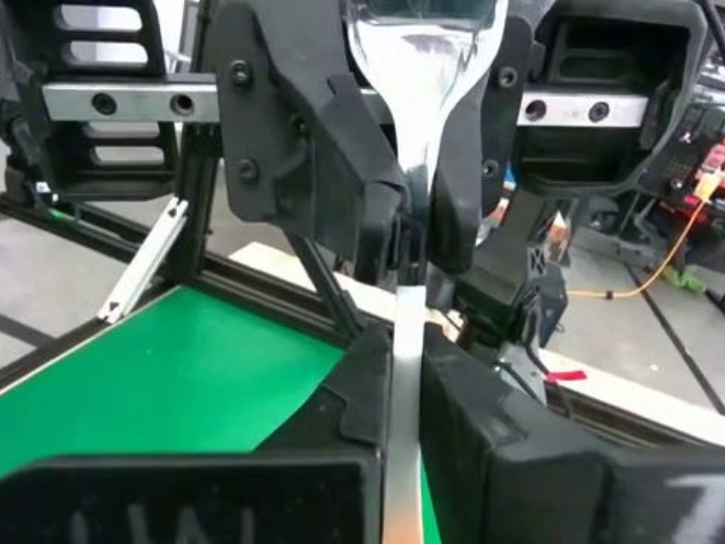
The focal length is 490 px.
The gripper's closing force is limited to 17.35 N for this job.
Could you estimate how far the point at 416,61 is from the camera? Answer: I'd estimate 10.8 cm.
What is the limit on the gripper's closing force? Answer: The closing force is limited to 17.35 N.
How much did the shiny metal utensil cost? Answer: Can't tell from the photo.
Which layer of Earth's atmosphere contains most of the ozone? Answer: Most of the ozone is in the stratosphere.
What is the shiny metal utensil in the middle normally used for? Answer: It is normally used for eating or serving food.
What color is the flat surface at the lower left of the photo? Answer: The flat surface at the lower left is green.
